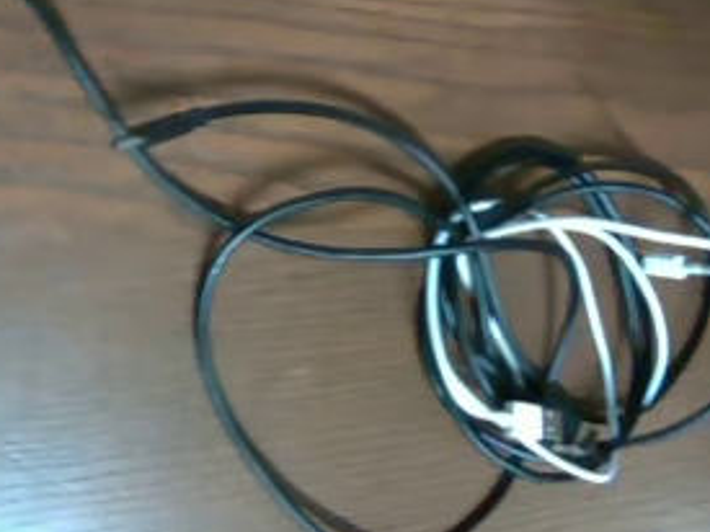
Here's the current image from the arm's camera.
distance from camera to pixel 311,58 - 307 mm
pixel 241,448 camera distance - 305 mm
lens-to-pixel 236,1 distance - 291 mm
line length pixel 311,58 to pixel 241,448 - 144 mm
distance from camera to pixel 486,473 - 367 mm
